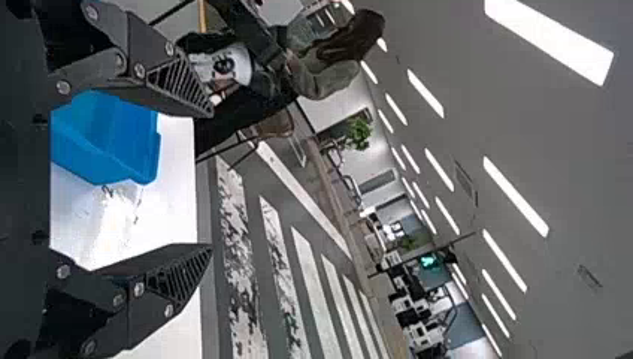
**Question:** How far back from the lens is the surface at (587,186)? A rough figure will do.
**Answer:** 2.7 m

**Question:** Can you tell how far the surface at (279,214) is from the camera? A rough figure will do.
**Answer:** 3.8 m

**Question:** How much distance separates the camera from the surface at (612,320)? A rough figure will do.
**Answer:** 3.2 m

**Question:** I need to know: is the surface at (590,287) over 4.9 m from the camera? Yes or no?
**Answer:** no

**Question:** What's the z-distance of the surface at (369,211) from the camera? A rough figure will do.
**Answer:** 8.4 m

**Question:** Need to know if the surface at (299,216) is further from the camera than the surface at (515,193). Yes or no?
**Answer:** yes

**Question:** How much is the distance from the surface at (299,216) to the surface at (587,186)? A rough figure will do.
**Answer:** 3.3 m

